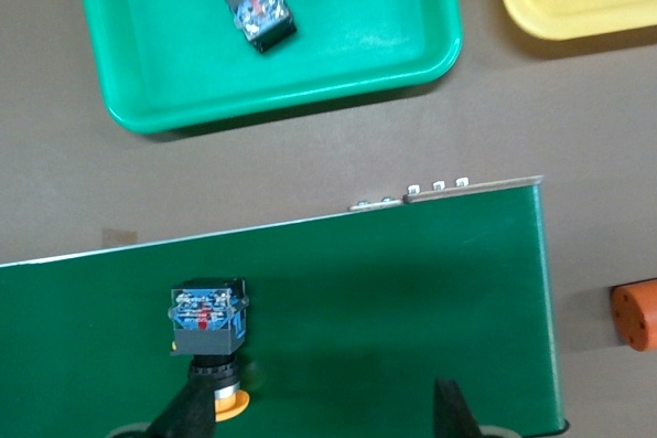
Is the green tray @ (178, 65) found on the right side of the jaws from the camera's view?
No.
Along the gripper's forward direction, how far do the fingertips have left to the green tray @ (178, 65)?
6.9 in.
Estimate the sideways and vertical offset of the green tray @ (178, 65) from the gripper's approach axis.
4.8 in left; 6.7 in up.
